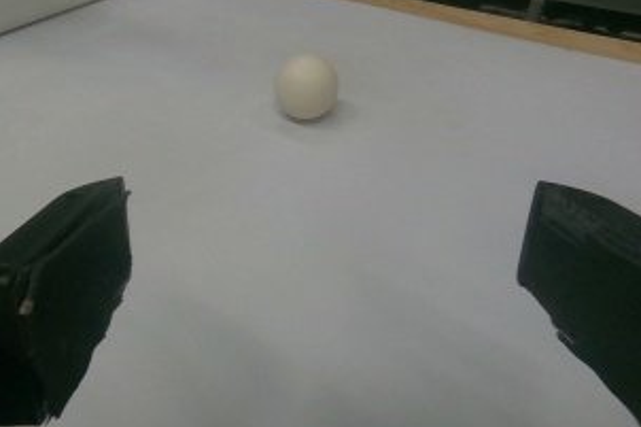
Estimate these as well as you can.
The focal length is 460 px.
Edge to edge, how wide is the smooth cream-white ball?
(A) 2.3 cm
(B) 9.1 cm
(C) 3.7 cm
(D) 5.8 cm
C
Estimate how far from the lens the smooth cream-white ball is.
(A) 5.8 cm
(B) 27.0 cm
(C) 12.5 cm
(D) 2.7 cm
B
